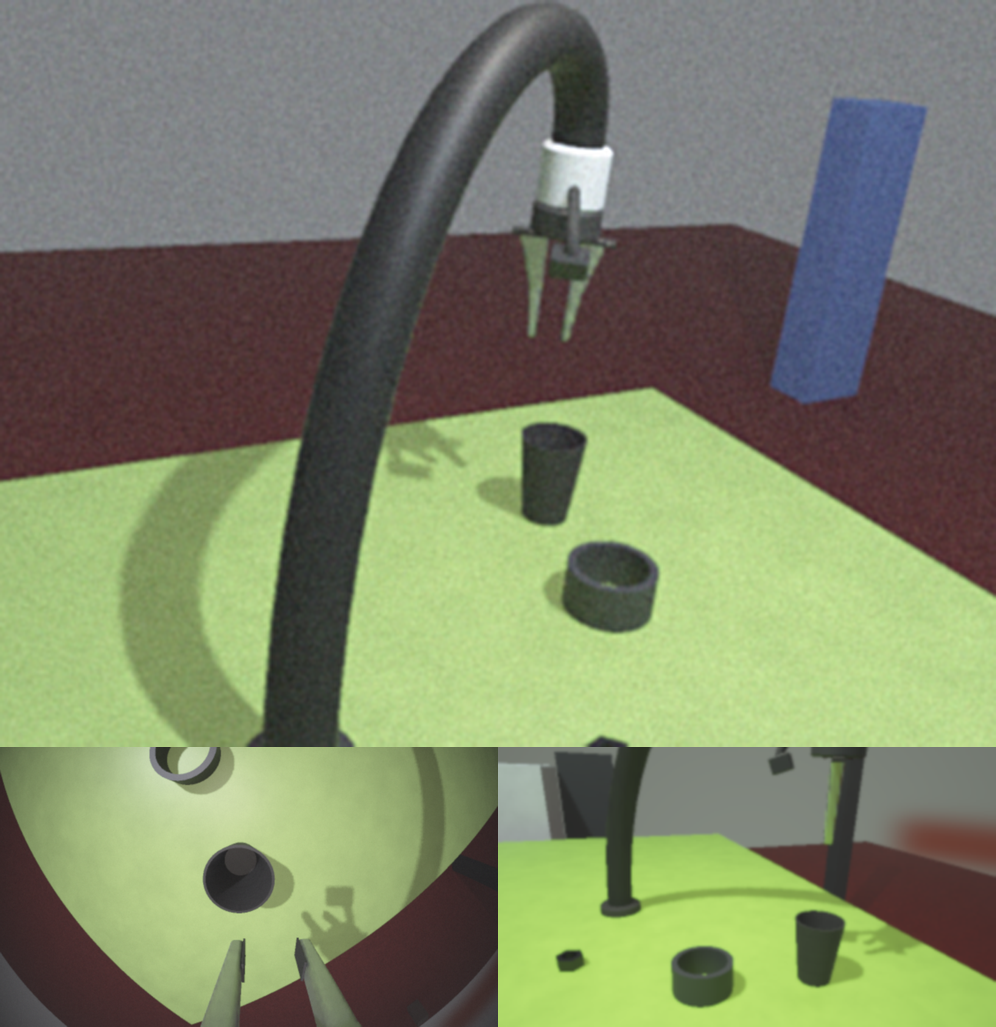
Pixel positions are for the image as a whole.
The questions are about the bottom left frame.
Please tell me whether the cup at (238, 879) or pixel (271, 879) is farther from the camera. The cup at (238, 879), I'd say.
What's the z-distance of pixel (153, 986) from the camera? Close to 421 millimeters.
What's the range from the camera to pixel (173, 972)? I'd estimate 402 millimeters.
